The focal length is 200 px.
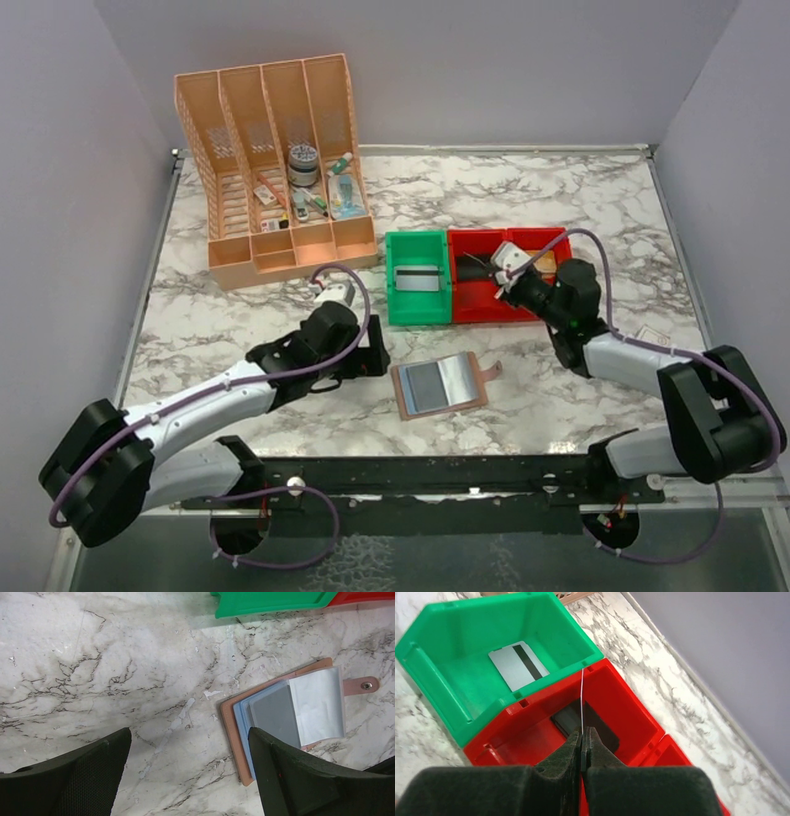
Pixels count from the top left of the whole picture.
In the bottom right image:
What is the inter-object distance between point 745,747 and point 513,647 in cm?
51.7

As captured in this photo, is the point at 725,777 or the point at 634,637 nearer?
the point at 725,777

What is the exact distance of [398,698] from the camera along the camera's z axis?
207 mm

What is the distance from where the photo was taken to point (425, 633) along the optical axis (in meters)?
0.19

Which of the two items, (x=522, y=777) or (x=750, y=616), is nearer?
(x=522, y=777)

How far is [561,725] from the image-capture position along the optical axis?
0.868ft

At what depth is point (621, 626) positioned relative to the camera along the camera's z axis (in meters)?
0.44

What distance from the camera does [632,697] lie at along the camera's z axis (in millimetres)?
245

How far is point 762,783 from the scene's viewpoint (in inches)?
16.47

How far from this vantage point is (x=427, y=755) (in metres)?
0.20

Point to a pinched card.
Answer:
(581,700)

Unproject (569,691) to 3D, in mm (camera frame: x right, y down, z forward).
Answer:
(-27, -16, 228)

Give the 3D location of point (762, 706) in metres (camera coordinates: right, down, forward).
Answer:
(0.365, 0.003, 0.433)

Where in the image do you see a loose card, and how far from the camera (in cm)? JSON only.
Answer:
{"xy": [518, 664], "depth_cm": 27.8}

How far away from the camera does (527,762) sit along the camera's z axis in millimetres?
233

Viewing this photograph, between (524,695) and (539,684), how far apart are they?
0.063 feet

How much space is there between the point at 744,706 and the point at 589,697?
1.282 ft

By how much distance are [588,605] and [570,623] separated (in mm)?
198

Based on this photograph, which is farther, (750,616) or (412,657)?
(750,616)
